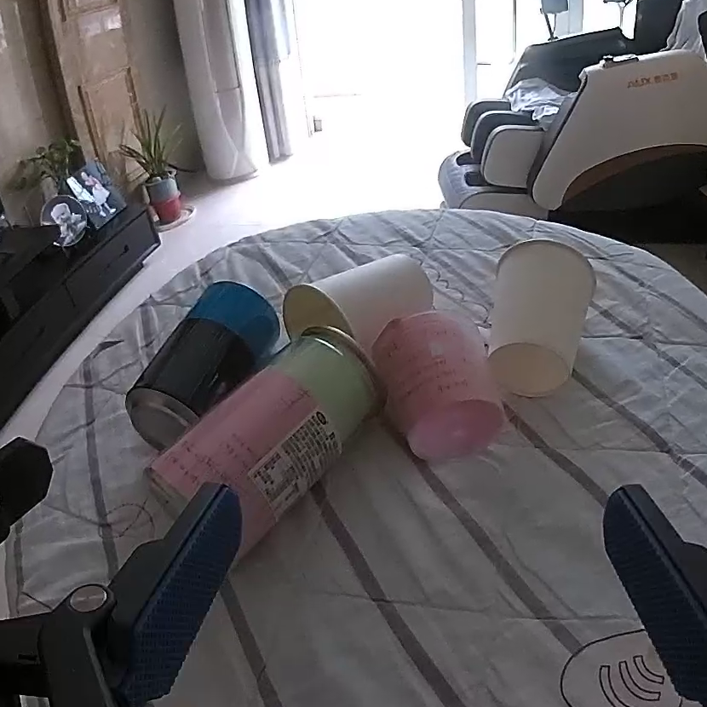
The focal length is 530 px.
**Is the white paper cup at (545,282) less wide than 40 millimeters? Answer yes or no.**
No

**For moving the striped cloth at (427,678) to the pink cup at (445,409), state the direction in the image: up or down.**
Up

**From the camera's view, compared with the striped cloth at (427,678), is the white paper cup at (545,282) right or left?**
Right

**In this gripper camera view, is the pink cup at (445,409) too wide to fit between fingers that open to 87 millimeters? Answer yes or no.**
No

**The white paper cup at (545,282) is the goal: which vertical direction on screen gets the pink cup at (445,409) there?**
Up

